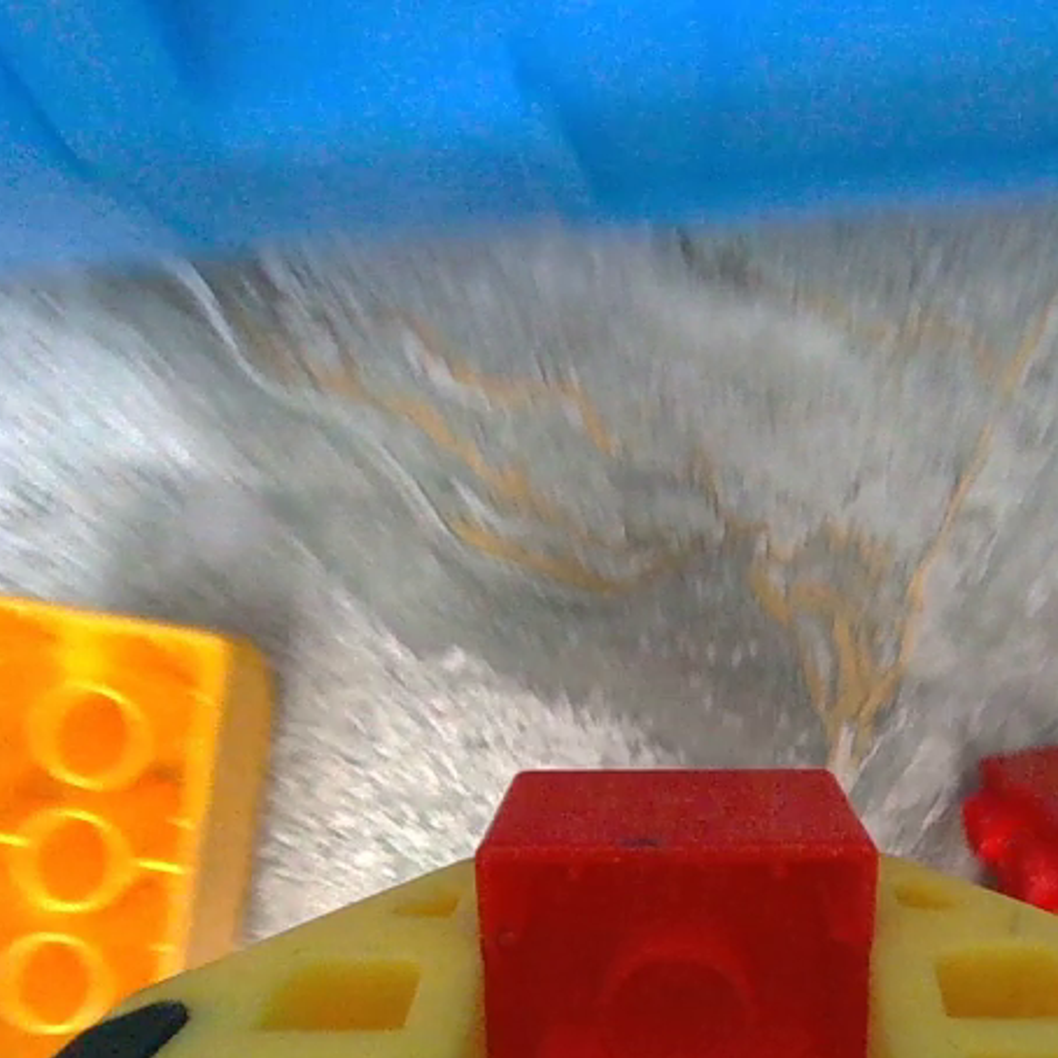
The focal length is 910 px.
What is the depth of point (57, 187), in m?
0.08
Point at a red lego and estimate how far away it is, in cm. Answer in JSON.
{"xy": [679, 919], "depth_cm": 6.4}
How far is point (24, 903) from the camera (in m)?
0.12
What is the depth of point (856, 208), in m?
0.13
